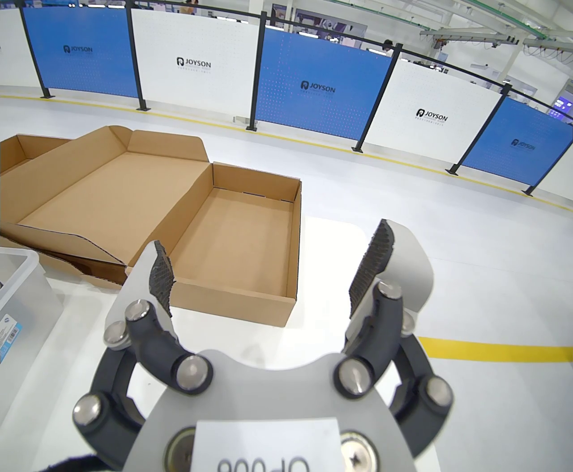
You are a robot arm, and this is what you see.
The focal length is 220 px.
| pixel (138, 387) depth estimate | 22.1 cm. |
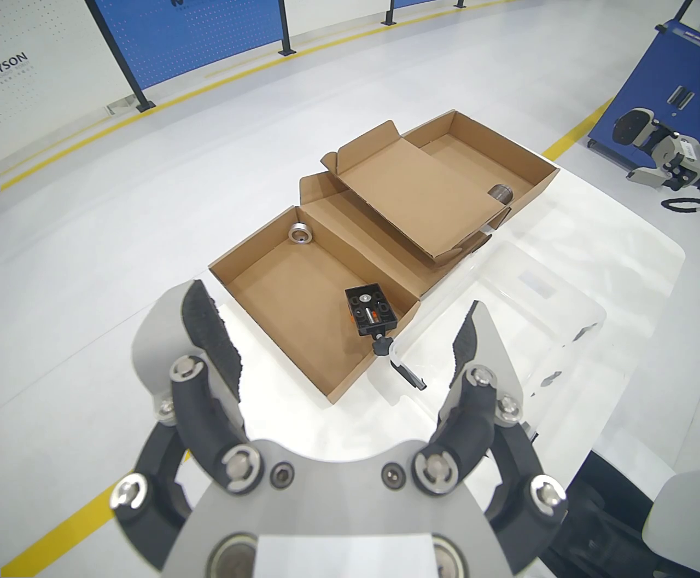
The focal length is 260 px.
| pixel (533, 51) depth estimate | 242.3 cm. |
